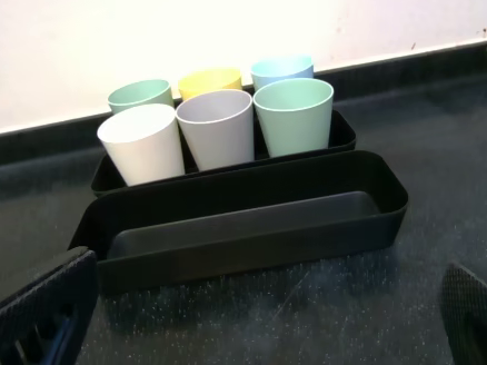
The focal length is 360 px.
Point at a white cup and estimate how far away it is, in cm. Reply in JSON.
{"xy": [148, 121], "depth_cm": 37.2}
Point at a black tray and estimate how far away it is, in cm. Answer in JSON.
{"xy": [322, 203], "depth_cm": 33.5}
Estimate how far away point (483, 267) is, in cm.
25.2
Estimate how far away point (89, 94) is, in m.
0.471
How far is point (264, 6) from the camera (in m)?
0.448
